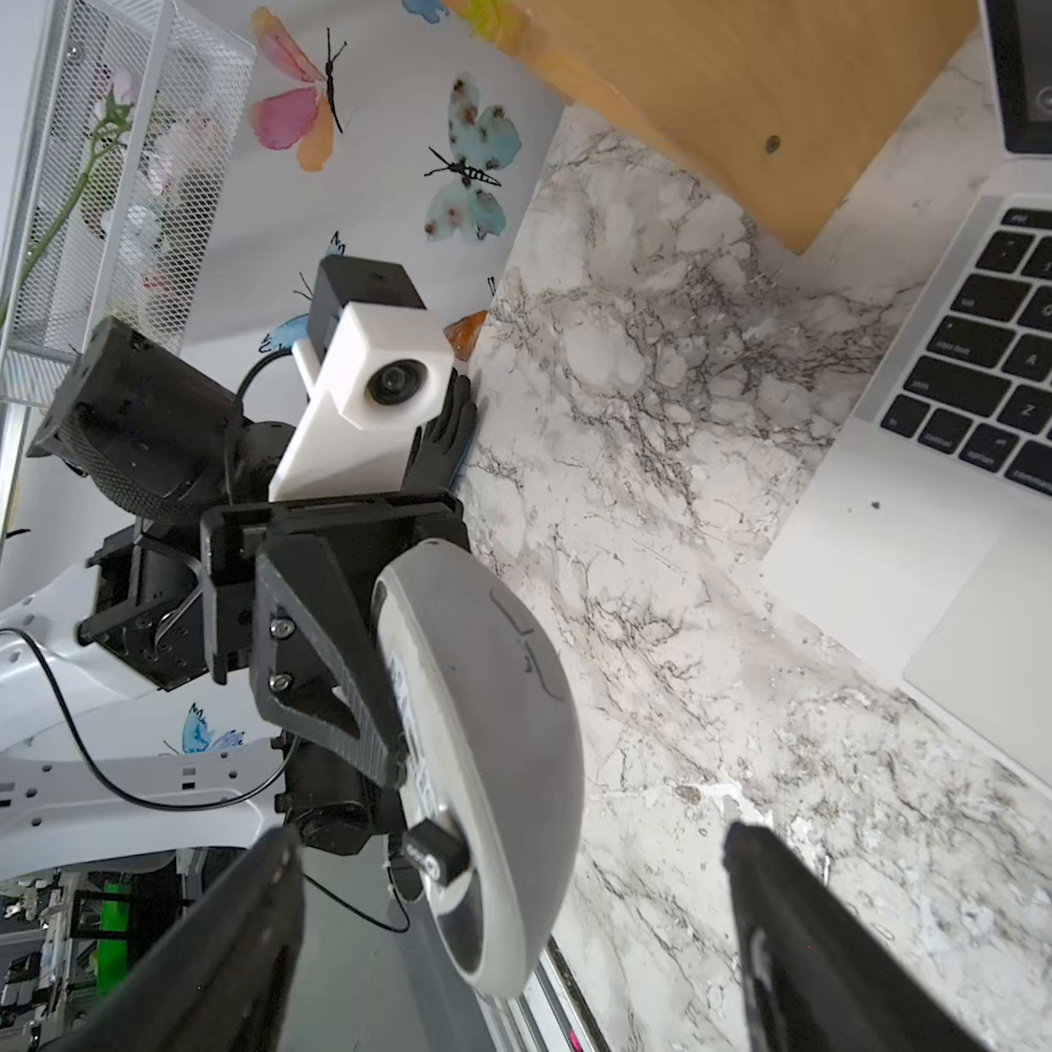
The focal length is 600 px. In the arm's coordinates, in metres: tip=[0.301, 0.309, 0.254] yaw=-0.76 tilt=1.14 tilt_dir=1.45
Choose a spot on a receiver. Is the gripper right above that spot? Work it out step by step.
Receiver: pixel (431, 851)
Spot straight below the gripper: (1014, 812)
Gap right in the picture: about -0.037 m
Gap up in the picture: about 0.000 m
Picture right, in the arm's axes = (cos(yaw), sin(yaw)) = (cos(-0.76), sin(-0.76)) = (0.725, -0.689)
Picture up, in the arm's axes = (-sin(yaw), cos(yaw)) = (0.689, 0.725)
Move = gap right * picture right + gap up * picture up = -0.037 * (0.725, -0.689) + 0.000 * (0.689, 0.725) = (-0.027, 0.025) m
New position = tip + move = (0.301, 0.309) + (-0.027, 0.025) = (0.274, 0.334) m
Distance to move = sqrt((-0.027)^2 + 0.025^2) = 0.037 m
Lined up (within 0.02 m)? 0.037 >= 0.02, so no
